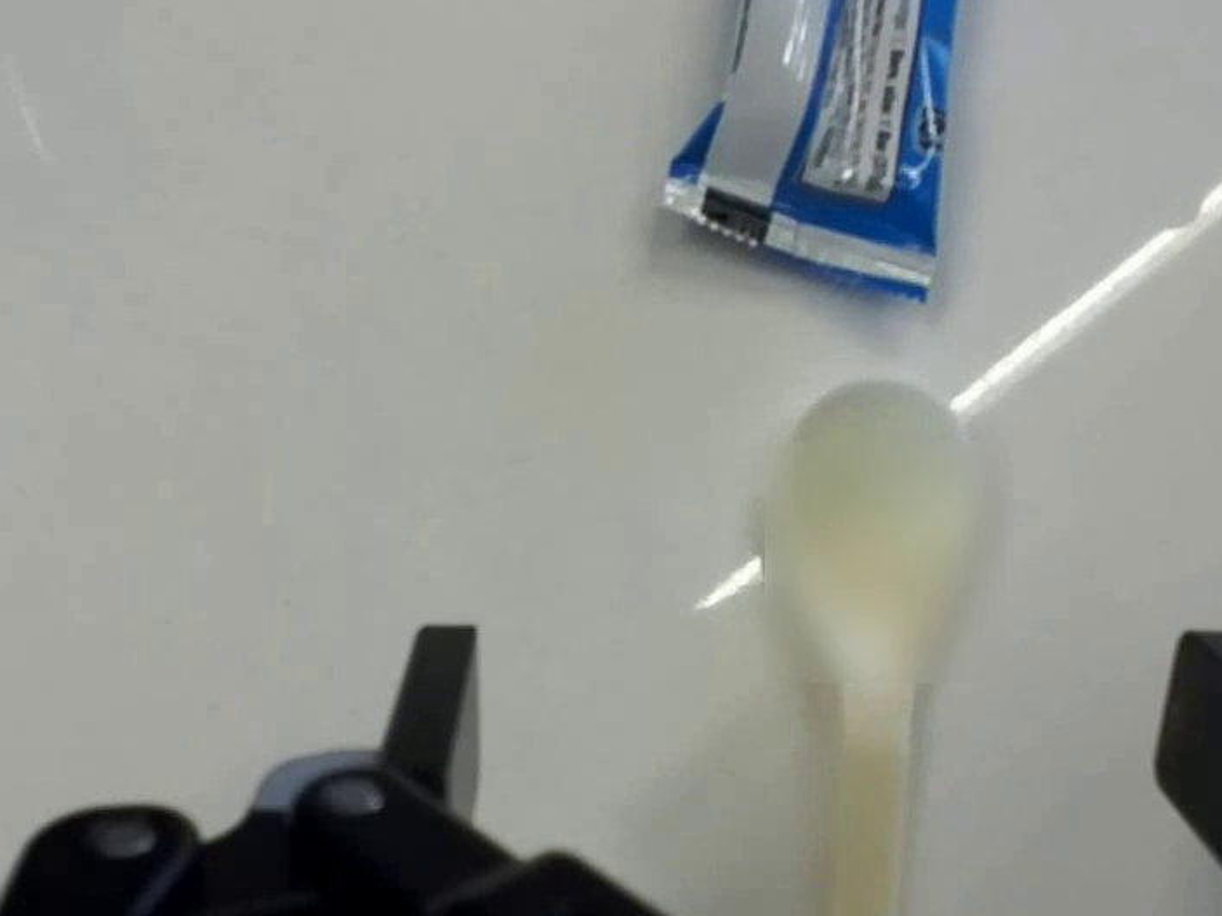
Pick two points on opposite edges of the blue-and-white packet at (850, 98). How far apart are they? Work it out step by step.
Actual span ≈ 4.2 cm
Edge pixels: (723, 86), (947, 108)
Apparent span = sqrt((947 - 723)^2 + (108 - 86)^2) = 225 px
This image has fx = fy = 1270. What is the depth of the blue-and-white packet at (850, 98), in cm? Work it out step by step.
Depth = focal length * actual span / apparent span = 1270 * 4.2 / 225 = 23.7 cm
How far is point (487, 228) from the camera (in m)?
0.227
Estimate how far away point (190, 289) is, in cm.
21.8
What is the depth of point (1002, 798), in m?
0.226
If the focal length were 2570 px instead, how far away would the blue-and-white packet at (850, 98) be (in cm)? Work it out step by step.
Depth = focal length * actual span / apparent span = 2570 * 4.2 / 225 = 48.0 cm
